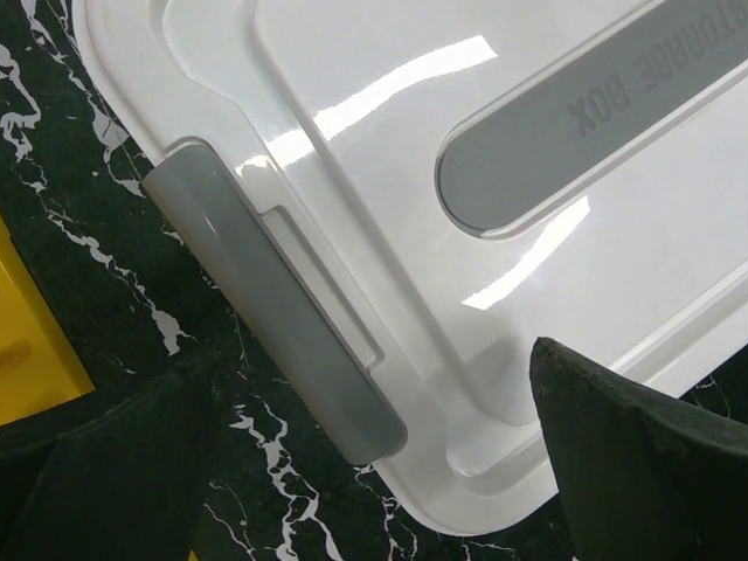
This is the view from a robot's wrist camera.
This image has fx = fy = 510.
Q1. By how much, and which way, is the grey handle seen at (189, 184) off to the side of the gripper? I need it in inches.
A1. 2.0 in left

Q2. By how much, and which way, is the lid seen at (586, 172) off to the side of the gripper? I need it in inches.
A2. 2.7 in right

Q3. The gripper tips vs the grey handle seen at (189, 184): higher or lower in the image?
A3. lower

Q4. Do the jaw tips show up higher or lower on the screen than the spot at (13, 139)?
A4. lower

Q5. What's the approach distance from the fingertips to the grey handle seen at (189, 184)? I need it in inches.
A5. 0.9 in

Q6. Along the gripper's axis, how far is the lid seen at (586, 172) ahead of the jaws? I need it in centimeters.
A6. 5.6 cm

